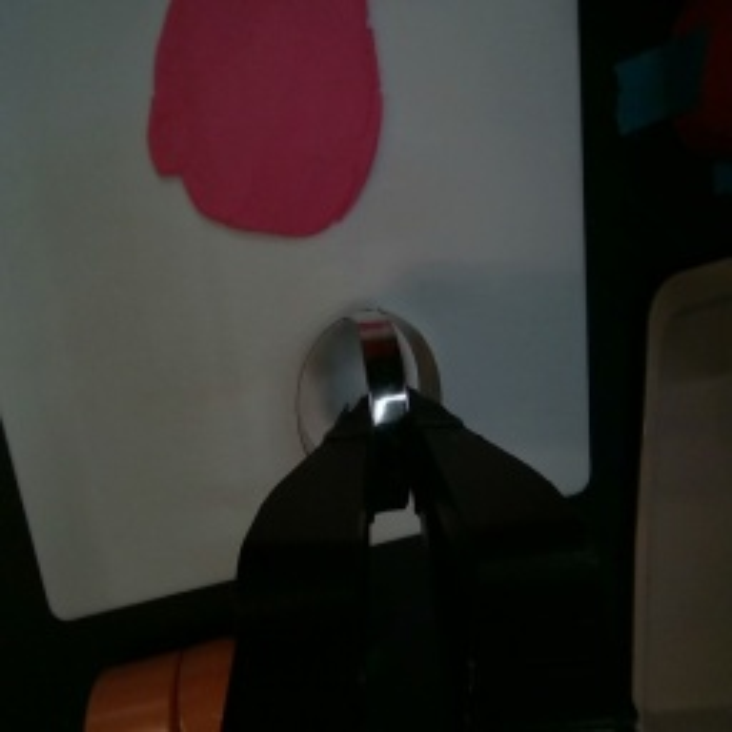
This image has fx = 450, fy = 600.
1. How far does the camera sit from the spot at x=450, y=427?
4.4 inches
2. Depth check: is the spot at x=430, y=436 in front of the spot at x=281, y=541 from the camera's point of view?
nope
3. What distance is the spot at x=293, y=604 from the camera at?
2.8 inches
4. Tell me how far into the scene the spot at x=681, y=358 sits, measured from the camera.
8.5 inches
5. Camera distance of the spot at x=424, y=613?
8.8 inches
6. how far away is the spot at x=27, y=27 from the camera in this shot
6.8 inches
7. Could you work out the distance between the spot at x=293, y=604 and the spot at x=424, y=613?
6.7 inches
